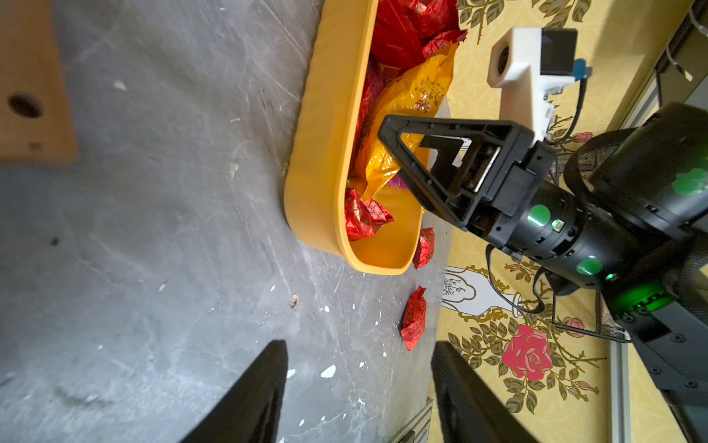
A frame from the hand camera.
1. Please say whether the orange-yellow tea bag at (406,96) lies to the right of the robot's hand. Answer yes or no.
Yes.
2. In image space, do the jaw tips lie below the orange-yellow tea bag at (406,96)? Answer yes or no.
Yes.
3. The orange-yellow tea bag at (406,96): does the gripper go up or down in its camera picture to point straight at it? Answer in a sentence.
In image space, the end effector points at the orange-yellow tea bag at (406,96) after moving up.
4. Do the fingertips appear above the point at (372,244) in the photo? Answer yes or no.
No.
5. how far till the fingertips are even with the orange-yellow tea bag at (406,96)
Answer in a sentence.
The forward distance from the fingertips along the tool axis to the orange-yellow tea bag at (406,96) is 12.8 cm.
